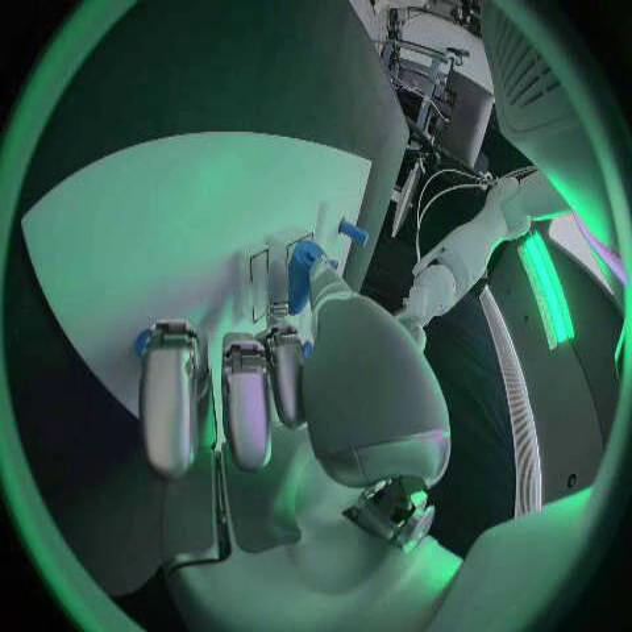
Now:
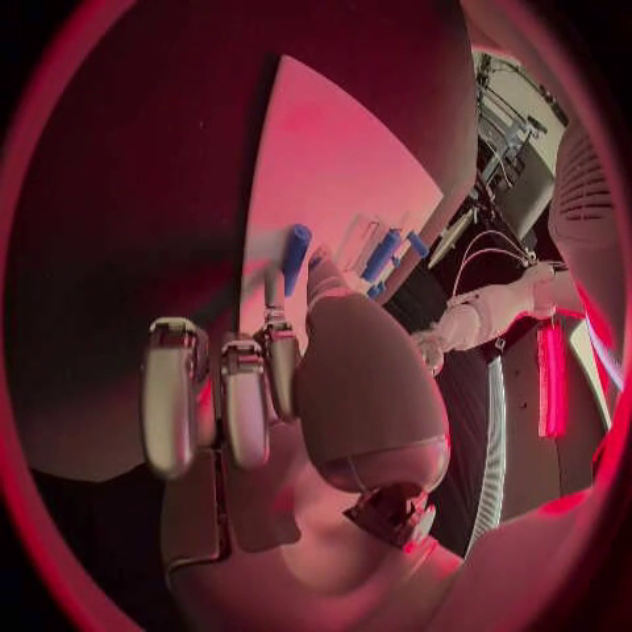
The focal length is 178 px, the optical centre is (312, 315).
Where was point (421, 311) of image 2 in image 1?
[400, 282]
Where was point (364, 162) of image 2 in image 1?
[194, 202]
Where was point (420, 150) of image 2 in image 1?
[298, 126]
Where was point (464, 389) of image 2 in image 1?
[462, 333]
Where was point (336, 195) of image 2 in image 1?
[177, 268]
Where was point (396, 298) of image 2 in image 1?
[369, 280]
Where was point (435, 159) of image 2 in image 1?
[333, 127]
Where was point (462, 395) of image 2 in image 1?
[462, 340]
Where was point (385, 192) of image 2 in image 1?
[264, 208]
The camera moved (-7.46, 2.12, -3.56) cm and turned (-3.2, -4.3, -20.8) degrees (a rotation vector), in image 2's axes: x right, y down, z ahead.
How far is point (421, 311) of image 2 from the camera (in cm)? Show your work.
Same point in image 1: (400, 282)
Lens distortion: too large to triangulate
Depth ~ 173.2 cm
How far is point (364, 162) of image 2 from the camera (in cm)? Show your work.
Same point in image 1: (194, 202)
Lens distortion: too large to triangulate
Depth ~ 11.2 cm
